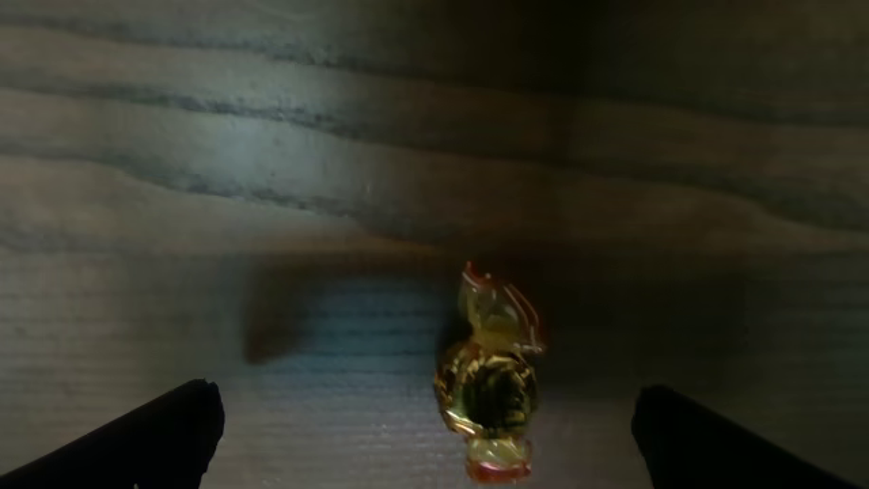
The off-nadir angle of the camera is 18°.
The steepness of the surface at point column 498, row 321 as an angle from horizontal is 19°.
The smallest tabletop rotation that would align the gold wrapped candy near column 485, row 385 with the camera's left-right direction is 90°.
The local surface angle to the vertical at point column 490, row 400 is 79°.
